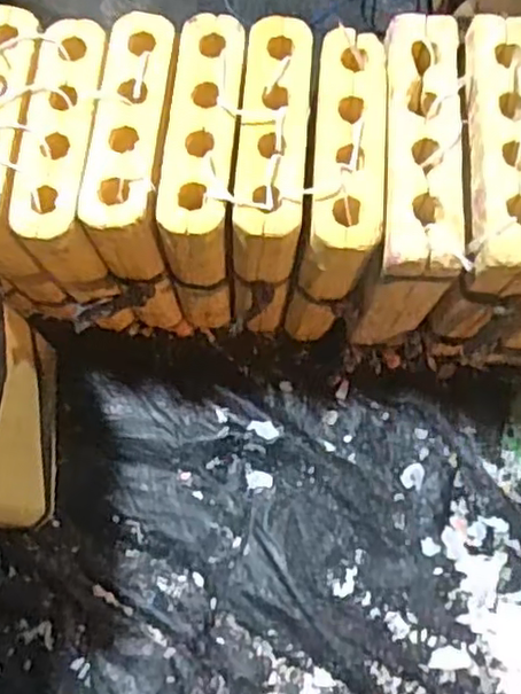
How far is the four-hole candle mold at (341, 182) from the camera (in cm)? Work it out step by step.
Edges: (362, 32), (321, 336)
Actual span: about 23.5 cm
Apparent span = sqrt((362 - 321)^2 + (336 - 32)^2) = 307 px
Focal length: about 740 px
Distance from the camera = focal length * actual span / apparent span = 740 * 23.5 / 307 = 56.6 cm
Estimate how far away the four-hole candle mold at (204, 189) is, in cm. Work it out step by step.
Edges: (210, 14), (194, 327)
Actual span: about 23.5 cm
Apparent span = sqrt((210 - 194)^2 + (327 - 14)^2) = 313 px
Distance from the camera = focal length * actual span / apparent span = 740 * 23.5 / 313 = 55.6 cm
